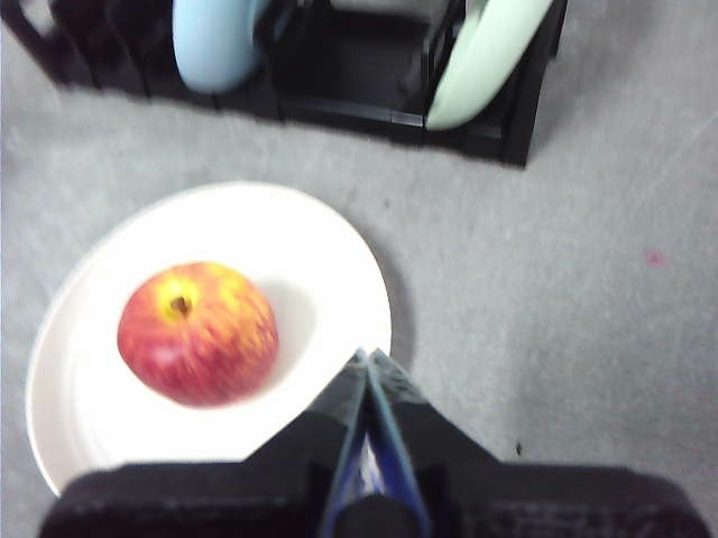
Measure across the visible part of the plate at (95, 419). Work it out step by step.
Actual size ≈ 20.3 cm
Edge pixels: (33, 451), (345, 221)
Apparent size = sqrt((345 - 33)^2 + (451 - 221)^2) = 388 px
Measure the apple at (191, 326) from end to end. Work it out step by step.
Actual size ≈ 7.5 cm
Edge pixels: (146, 281), (255, 390)
Apparent size = sqrt((255 - 146)^2 + (390 - 281)^2) = 154 px
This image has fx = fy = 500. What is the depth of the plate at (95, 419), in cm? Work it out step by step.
Depth = focal length * actual size / apparent size = 500 * 20.3 / 388 = 26.2 cm
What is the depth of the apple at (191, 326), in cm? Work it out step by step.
Depth = focal length * actual size / apparent size = 500 * 7.5 / 154 = 24.4 cm
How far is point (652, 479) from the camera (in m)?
0.057
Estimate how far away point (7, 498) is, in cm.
27.3
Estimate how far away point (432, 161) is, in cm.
34.4
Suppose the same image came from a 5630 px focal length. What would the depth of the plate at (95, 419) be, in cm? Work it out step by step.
Depth = focal length * actual size / apparent size = 5630 * 20.3 / 388 = 294.6 cm
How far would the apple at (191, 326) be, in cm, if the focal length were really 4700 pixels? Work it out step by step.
Depth = focal length * actual size / apparent size = 4700 * 7.5 / 154 = 228.9 cm
